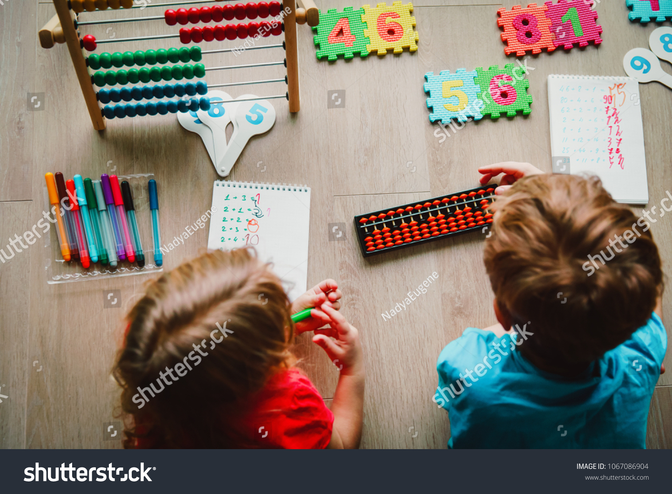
The image puts the teal marker at 86,218 at a depth of 0.947 m.
The range from the camera to the orange marker at 58,215 is 0.952 m.
Seen from the camera, the spiral notebook at 599,133 lies at a depth of 1.019 m.
The distance separating the orange marker at 58,215 and the surface at 414,128 is roughly 0.586 m.
The camera is separated from the felt tip marker at 78,224 by 0.949 m.
